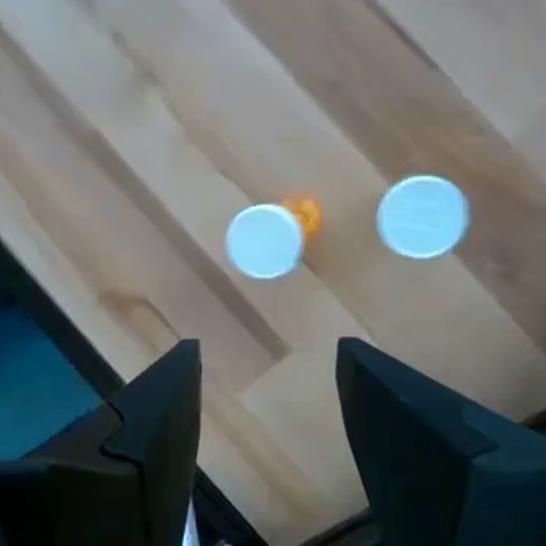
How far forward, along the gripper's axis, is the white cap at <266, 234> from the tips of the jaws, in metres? 0.072
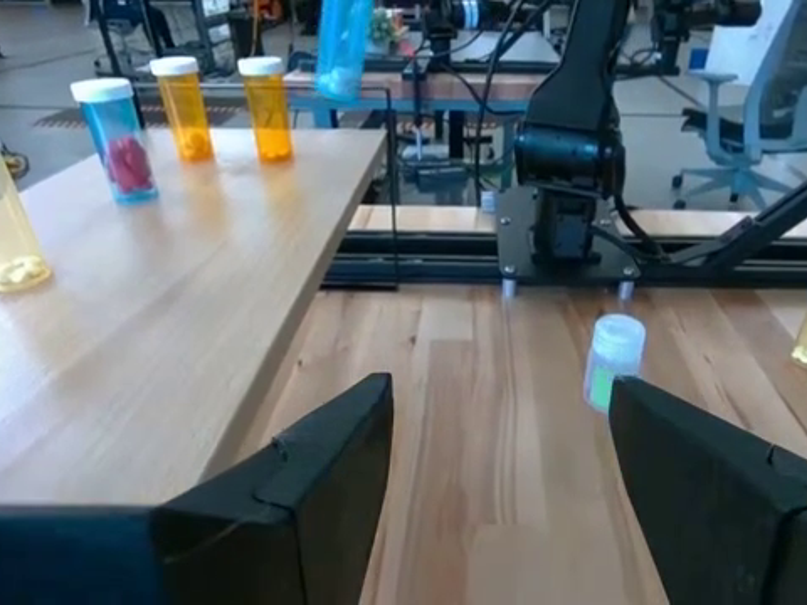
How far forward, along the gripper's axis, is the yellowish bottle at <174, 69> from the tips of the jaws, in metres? 0.257
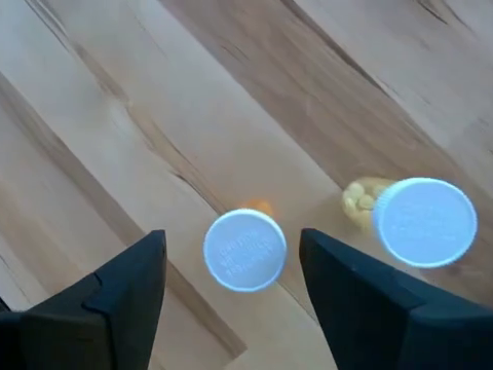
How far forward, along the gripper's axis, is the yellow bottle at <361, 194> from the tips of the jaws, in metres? 0.047
